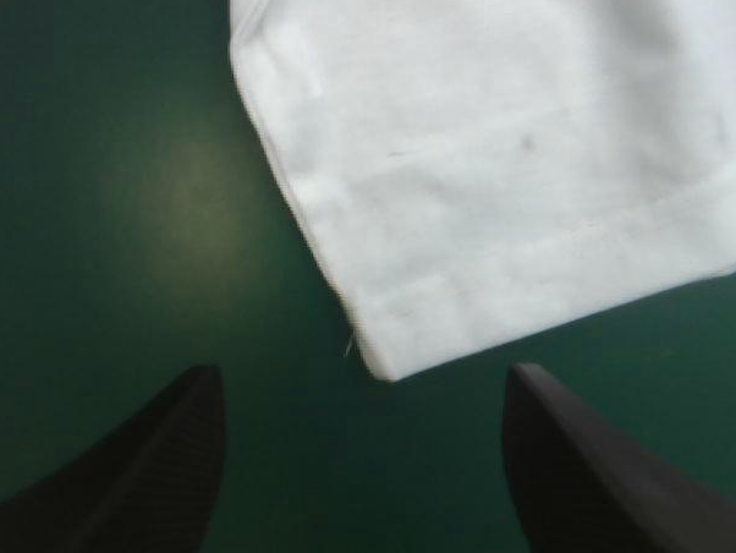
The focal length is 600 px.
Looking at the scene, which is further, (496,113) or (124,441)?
(496,113)

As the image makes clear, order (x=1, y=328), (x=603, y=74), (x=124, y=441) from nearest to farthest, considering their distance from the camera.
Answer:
(x=124, y=441), (x=603, y=74), (x=1, y=328)

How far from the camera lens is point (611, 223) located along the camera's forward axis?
159 mm

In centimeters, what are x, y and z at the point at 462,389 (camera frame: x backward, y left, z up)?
(-17.7, -2.7, -3.3)

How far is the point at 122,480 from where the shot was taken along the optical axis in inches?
3.06

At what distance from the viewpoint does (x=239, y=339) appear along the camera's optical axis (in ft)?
0.596

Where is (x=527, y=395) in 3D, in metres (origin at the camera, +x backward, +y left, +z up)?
(-0.105, -0.027, -0.020)

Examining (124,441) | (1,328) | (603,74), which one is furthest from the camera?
(1,328)

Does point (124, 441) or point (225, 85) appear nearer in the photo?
point (124, 441)

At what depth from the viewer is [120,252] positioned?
180 mm

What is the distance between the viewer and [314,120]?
16.1 cm

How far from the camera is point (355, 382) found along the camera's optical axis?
18.0 cm

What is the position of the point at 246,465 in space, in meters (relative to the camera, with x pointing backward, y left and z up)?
(-0.192, 0.038, -0.059)

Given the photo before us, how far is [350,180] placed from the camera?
164 mm

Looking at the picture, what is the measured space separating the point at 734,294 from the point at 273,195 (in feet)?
0.411

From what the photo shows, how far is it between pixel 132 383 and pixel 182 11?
11.1cm

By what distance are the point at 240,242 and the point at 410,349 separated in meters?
0.057

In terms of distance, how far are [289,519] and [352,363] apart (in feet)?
0.187

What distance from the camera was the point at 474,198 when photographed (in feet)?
0.529

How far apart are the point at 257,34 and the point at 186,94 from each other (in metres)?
0.026

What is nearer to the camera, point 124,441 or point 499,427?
point 124,441

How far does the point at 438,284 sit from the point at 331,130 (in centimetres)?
5.1

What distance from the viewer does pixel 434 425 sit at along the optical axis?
0.181m
